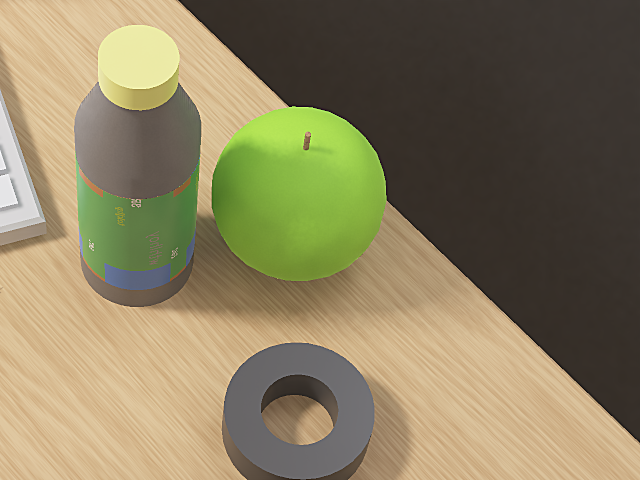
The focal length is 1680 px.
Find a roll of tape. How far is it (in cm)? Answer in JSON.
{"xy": [308, 380], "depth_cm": 70.1}
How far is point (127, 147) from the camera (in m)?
0.635
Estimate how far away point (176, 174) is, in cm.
65.1
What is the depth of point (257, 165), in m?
0.695
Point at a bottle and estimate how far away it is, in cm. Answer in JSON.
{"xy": [137, 171], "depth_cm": 64.1}
